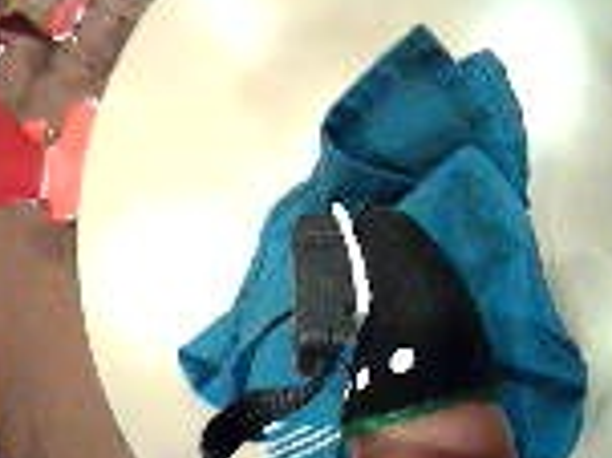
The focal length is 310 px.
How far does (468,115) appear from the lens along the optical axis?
0.601ft

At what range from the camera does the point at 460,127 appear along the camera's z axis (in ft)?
0.61

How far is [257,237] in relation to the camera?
0.26 m

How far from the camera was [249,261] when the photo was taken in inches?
10.24

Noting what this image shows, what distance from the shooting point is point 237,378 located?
0.709 feet
